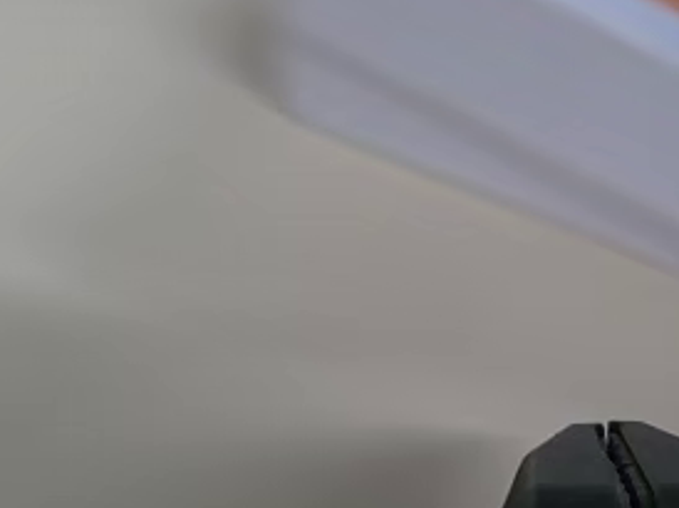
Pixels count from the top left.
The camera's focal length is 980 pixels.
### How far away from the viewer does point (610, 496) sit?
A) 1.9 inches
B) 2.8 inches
B

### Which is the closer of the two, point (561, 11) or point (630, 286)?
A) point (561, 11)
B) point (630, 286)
A

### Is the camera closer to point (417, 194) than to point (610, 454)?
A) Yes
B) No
B

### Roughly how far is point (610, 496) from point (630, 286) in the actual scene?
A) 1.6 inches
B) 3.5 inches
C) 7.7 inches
B

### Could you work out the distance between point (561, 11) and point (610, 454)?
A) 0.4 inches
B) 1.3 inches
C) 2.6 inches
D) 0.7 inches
C

